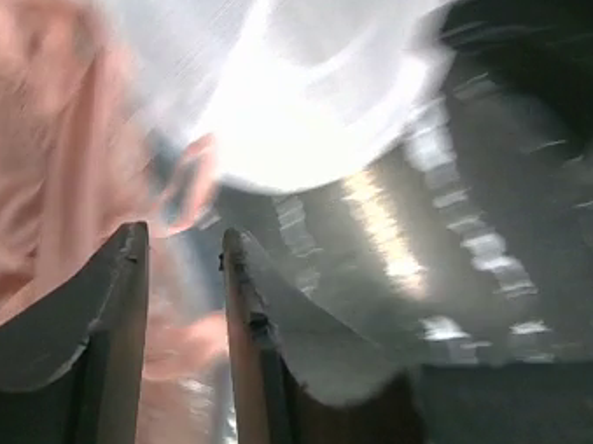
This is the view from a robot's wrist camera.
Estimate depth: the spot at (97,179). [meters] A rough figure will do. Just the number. 0.18
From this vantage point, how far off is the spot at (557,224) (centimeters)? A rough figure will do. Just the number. 32
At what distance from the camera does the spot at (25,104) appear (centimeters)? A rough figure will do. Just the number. 18
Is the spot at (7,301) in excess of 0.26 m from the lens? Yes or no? no
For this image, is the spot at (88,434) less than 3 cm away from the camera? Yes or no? no
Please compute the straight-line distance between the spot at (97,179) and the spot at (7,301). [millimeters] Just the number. 41
